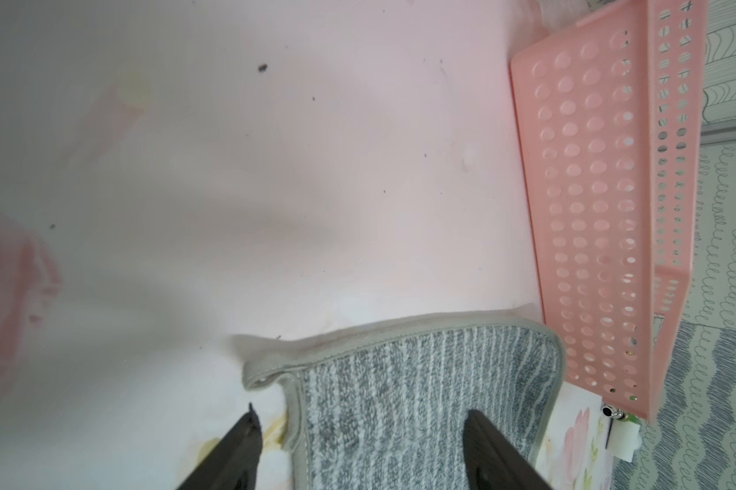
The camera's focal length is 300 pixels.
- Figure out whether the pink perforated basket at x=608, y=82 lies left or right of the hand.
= right
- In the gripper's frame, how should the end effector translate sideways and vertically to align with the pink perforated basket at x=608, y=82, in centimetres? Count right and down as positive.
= (15.6, -9.6)
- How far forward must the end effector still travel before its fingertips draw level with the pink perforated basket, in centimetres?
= 15.4
